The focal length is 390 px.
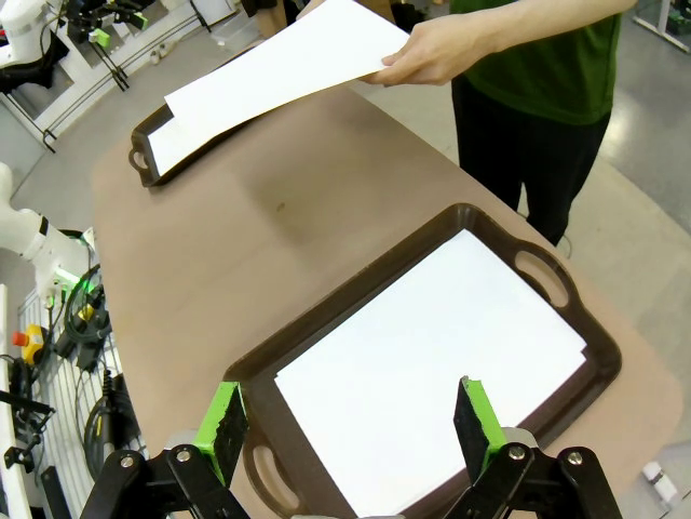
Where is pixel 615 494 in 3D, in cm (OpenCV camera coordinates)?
(27.8, 23.1, 28.5)

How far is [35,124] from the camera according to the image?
10.946ft

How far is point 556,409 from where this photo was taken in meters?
0.35

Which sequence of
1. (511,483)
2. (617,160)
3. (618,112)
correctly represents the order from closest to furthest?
(511,483), (617,160), (618,112)

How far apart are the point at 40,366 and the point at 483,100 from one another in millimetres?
1221

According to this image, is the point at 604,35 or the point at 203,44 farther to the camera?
the point at 203,44

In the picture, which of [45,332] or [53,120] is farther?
[53,120]

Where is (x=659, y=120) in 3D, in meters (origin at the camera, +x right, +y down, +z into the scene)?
(1.576, -0.758, 1.407)

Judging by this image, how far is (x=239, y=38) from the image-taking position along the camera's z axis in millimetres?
2920

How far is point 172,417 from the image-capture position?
0.47m

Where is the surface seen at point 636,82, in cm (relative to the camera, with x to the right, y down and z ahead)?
(160.2, -104.0, 154.7)

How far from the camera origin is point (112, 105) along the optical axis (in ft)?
10.92

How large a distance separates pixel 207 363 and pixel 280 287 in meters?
0.15

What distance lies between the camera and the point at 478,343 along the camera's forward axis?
1.334ft

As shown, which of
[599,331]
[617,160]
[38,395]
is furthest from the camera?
[617,160]

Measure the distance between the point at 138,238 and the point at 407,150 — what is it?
1.682ft

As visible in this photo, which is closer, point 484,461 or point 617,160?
point 484,461

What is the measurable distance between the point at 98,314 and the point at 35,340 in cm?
25.1

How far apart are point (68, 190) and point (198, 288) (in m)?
3.20

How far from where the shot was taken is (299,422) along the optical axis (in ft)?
1.38

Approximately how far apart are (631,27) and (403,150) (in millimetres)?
2676

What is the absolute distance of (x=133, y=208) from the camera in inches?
28.45

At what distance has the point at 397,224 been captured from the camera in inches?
20.39
